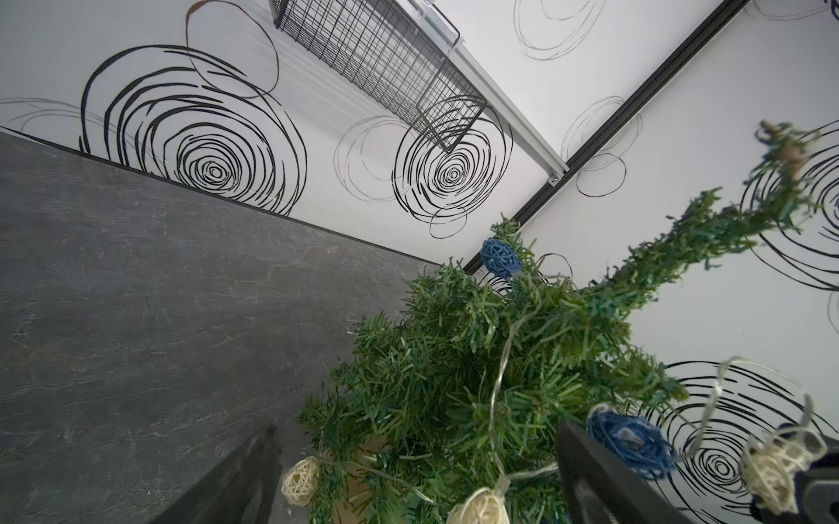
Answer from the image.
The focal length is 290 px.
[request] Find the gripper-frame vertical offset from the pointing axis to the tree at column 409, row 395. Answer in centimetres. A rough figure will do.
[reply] down 7
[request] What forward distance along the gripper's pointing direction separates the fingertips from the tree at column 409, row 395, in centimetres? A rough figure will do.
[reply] 7
